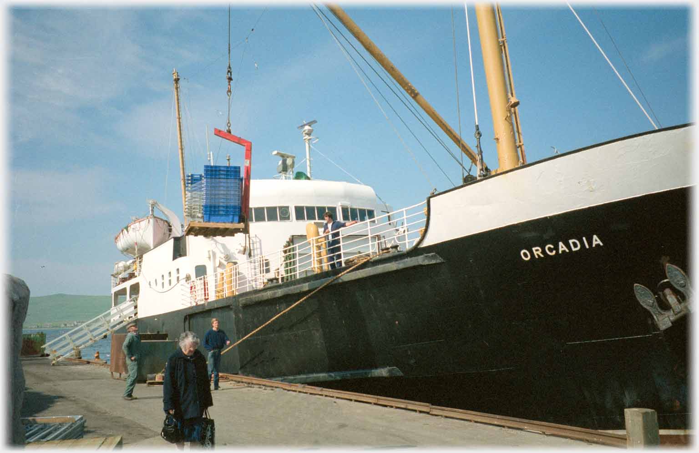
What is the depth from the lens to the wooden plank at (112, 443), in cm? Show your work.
Edges: (99, 446), (122, 446)
Real span across the line of sight ~ 23.3 cm
Apparent span = 122 - 99 = 23 px
Focal length ~ 510 px
Distance from the camera = focal length * real span / apparent span = 510 * 23.3 / 23 = 516.7 cm
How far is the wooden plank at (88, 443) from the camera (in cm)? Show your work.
Edges: (75, 441), (105, 441)
Real span across the line of sight ~ 28.1 cm
Apparent span = 105 - 75 = 30 px
Distance from the camera = focal length * real span / apparent span = 510 * 28.1 / 30 = 477.7 cm
